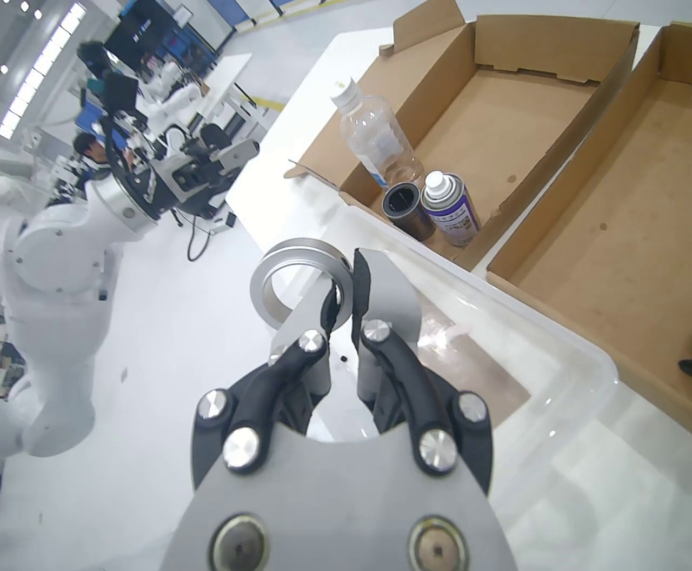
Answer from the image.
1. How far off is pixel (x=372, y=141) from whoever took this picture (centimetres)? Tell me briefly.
Looking through the camera, pixel (x=372, y=141) is about 30.4 cm away.
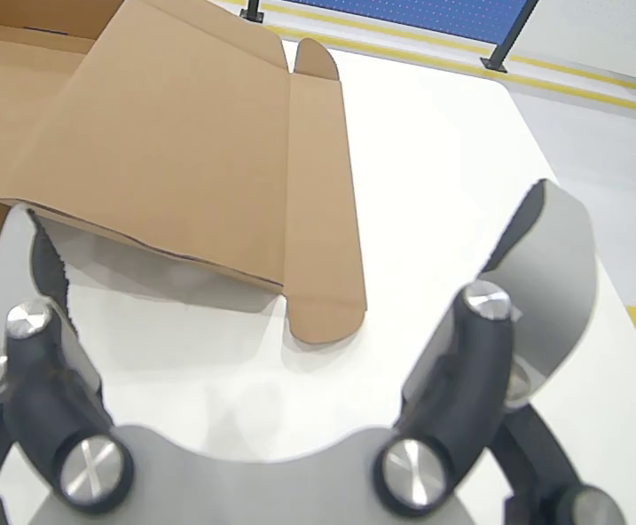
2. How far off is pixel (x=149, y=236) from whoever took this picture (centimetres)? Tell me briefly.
Looking through the camera, pixel (x=149, y=236) is about 27.0 cm away.
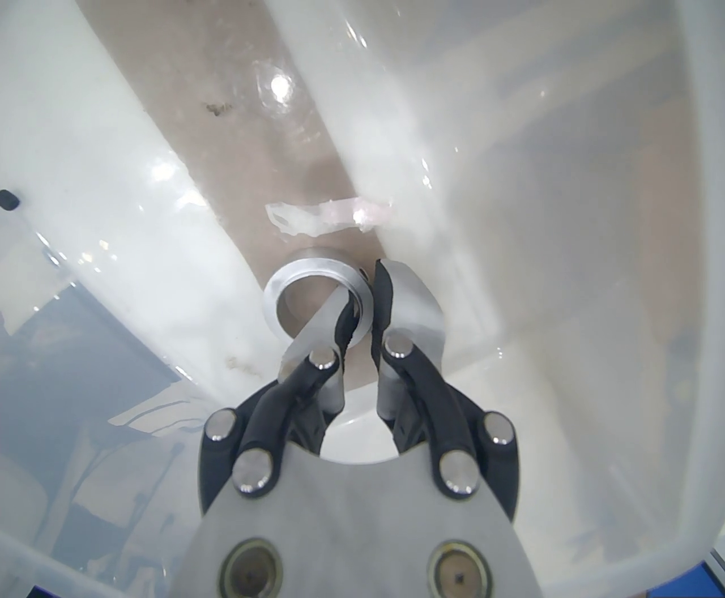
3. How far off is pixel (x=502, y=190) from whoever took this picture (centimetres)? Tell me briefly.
Looking through the camera, pixel (x=502, y=190) is about 10.9 cm away.
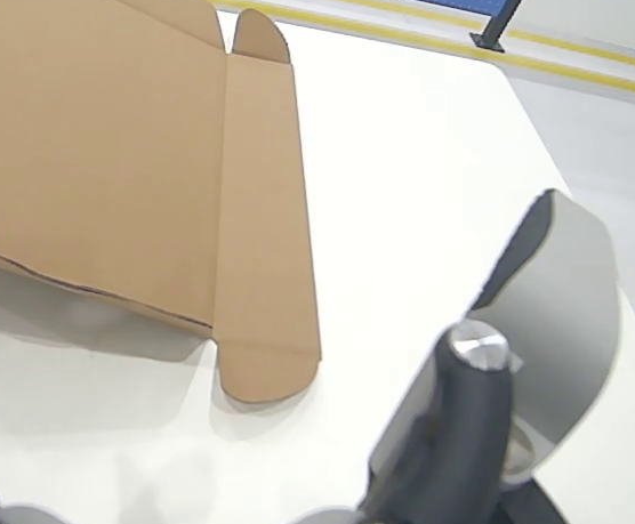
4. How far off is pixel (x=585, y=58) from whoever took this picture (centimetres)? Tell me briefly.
Looking through the camera, pixel (x=585, y=58) is about 265.3 cm away.
